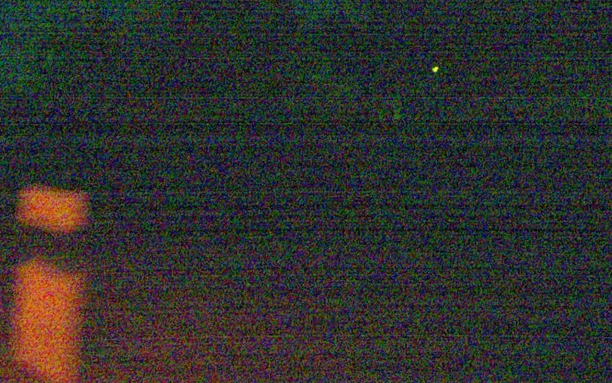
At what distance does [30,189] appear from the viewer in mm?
20528

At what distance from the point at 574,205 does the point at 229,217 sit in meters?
8.02

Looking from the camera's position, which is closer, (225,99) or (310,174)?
(225,99)

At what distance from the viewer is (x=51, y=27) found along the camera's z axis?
46900 mm

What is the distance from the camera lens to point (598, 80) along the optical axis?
11.5 meters

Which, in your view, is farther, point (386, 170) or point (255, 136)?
point (386, 170)

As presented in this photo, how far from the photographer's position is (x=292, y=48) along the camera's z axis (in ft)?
45.6

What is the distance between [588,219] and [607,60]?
2984 millimetres

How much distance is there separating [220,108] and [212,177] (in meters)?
1.14

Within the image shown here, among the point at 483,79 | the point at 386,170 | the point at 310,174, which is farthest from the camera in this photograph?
the point at 310,174

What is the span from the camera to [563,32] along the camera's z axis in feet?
40.6

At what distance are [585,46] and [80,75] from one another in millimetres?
37813

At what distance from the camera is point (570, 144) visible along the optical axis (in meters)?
48.5

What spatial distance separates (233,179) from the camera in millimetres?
13290

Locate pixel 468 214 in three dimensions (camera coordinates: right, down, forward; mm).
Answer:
(3123, 438, 14954)

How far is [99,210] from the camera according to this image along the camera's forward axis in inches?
615

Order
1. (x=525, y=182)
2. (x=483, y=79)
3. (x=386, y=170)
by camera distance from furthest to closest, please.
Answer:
1. (x=525, y=182)
2. (x=386, y=170)
3. (x=483, y=79)

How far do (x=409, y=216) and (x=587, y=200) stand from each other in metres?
6.93

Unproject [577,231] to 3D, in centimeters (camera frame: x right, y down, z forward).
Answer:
(408, 60, 1159)

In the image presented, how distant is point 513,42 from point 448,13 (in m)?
1.70

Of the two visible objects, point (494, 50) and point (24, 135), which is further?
point (24, 135)

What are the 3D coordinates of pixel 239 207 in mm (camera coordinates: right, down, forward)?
(-1042, 223, 12963)

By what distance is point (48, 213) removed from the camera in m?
14.1
